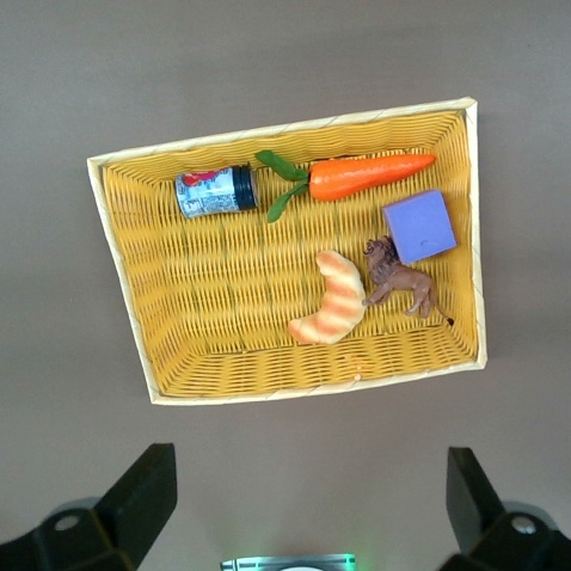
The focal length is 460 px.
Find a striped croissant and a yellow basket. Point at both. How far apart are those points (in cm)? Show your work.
Striped croissant: at (342, 309), depth ~ 52.6 cm
Yellow basket: at (215, 286), depth ~ 55.2 cm
Gap across the image ~ 15.4 cm
Depth gap = 55.2 - 52.6 = 2.6 cm
Total distance = sqrt(gap across the image**2 + depth gap**2) = sqrt(15.4**2 + 2.6**2) = 15.6 cm
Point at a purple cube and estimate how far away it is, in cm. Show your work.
Pixel: (417, 220)
Edges: (410, 197), (430, 256)
Size in pixels = sqrt((430 - 410)**2 + (256 - 197)**2) = 62 px
Real size ~ 6.4 cm
Depth = focal length * real size / size in pixels = 460 * 6.4 / 62 = 47.5 cm
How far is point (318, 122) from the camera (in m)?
0.45
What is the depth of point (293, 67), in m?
0.49
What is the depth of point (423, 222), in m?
0.48
